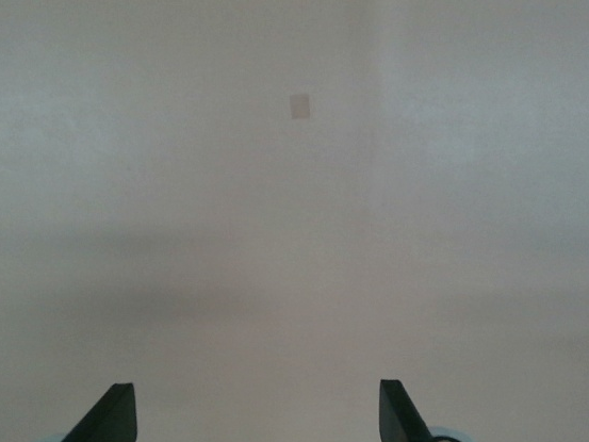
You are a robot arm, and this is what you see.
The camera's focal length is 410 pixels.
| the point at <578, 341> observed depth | 56.1 cm. |
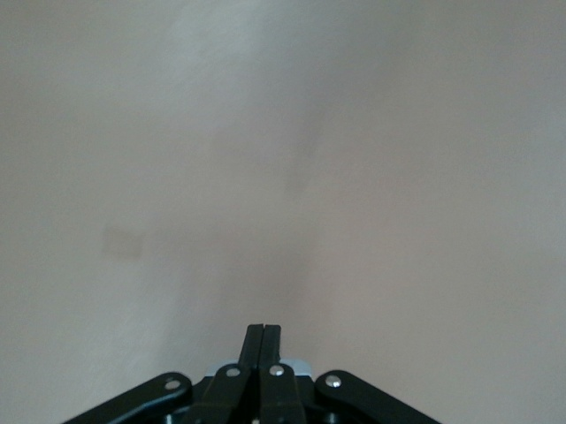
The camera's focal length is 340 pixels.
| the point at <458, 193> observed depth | 29.5 cm. |
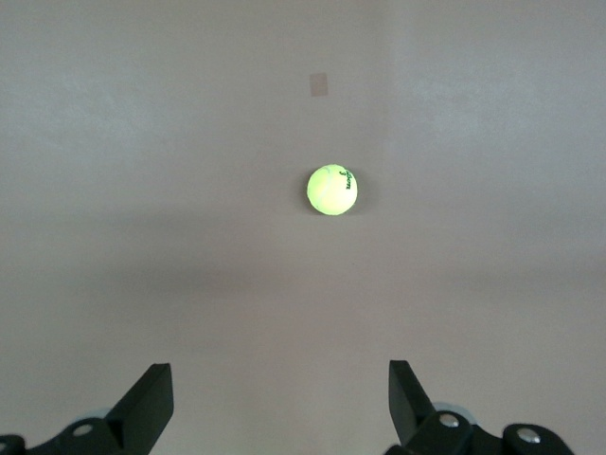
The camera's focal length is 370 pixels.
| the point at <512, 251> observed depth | 54.2 cm. |
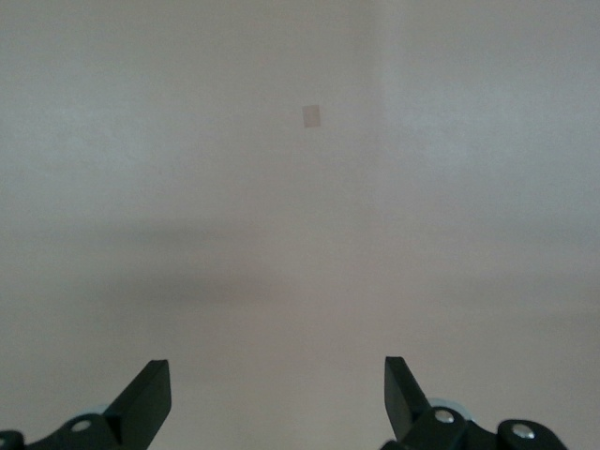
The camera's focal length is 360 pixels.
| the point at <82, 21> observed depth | 49.3 cm. |
